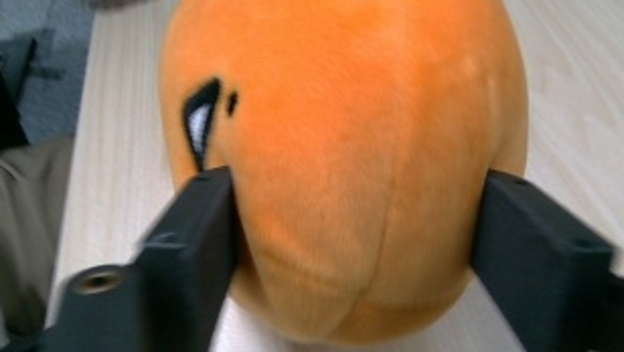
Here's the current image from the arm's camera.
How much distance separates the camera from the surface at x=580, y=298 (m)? 0.069 metres
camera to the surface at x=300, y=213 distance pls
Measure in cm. 8.2 centimetres
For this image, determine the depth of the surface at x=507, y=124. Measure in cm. 9.4 centimetres
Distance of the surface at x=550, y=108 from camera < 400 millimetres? yes
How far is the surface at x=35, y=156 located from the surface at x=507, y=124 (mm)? 331 millimetres
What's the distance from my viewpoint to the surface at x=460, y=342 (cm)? 15.7 centimetres
